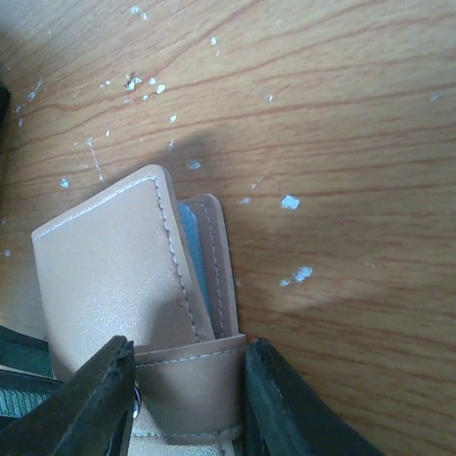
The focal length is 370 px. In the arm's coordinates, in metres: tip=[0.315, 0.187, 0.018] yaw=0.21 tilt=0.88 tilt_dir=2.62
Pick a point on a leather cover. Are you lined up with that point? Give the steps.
Leather cover: at (116, 270)
Where the gripper would land if it went straight down: (194, 352)
Error right in the image ≈ -0.021 m
Error up in the image ≈ 0.021 m
Image right, in the arm's axes = (cos(yaw), sin(yaw)) = (cos(0.21), sin(0.21)) = (0.978, 0.208)
Image up, in the arm's axes = (-sin(yaw), cos(yaw)) = (-0.208, 0.978)
Move = error right × image right + error up × image up = -0.021 × (0.978, 0.208) + 0.021 × (-0.208, 0.978) = (-0.025, 0.016) m
New position = tip + move = (0.315, 0.187) + (-0.025, 0.016) = (0.290, 0.203) m
Length of the move = √((-0.025)² + 0.016²) = 0.030 m
Lined up (within 0.02 m)? 0.030 ≥ 0.02, so no
